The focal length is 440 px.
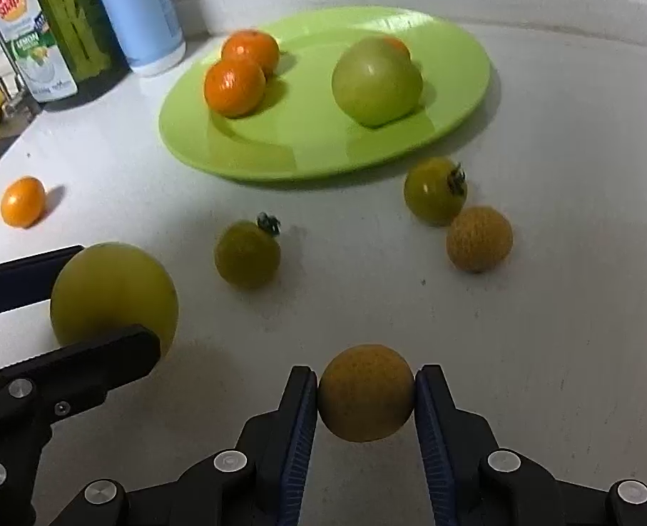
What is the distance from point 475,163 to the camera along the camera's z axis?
0.22 metres

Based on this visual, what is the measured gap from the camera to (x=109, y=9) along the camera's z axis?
12.27 inches

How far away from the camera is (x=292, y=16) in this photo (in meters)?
0.34

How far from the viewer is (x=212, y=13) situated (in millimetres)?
386

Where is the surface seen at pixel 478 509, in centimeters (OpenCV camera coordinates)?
(2.7, 4.5, 6.7)

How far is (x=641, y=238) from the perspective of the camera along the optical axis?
171 millimetres

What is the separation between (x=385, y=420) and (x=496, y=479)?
4.4cm

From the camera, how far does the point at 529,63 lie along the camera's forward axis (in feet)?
0.91

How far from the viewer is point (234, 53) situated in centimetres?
28.3

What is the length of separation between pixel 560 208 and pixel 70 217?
294 millimetres

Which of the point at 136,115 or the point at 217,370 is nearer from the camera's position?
the point at 217,370

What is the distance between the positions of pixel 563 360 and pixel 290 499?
0.398 ft

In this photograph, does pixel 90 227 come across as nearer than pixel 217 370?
No

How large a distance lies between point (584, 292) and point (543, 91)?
0.529ft

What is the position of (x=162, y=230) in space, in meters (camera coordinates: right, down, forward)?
(-0.089, -0.017, 0.231)

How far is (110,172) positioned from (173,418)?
0.637 feet

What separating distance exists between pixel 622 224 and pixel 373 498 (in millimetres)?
169

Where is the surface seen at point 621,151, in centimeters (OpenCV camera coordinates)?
(17.3, -6.6, 20.8)

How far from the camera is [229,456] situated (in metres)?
0.08

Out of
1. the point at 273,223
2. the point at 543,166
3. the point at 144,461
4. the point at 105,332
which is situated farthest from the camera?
the point at 543,166

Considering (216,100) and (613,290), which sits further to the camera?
(216,100)

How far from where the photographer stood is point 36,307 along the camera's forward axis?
0.21 meters

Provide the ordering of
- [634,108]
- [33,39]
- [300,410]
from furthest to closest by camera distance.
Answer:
[33,39] > [634,108] > [300,410]
